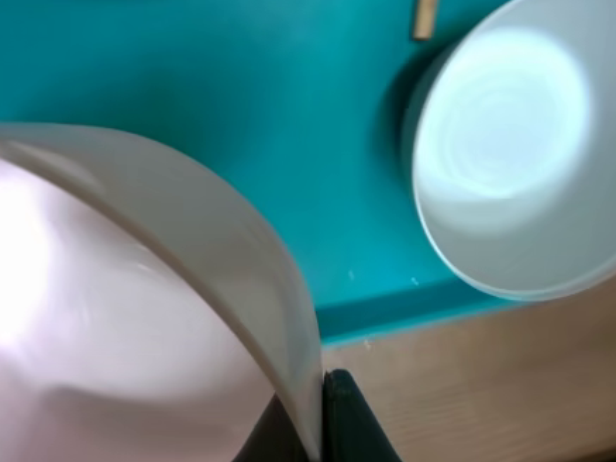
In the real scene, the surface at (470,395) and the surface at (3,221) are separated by 24.2 cm, point to point.
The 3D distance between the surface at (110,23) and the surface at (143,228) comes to 14.5 cm.
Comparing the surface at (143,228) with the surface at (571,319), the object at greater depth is the surface at (571,319).
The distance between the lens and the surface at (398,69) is 19.5 cm.
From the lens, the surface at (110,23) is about 17.6 cm away.
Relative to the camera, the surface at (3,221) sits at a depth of 11.6 cm.
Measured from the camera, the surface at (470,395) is 25.9 cm away.
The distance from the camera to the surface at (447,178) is 20.7 cm.
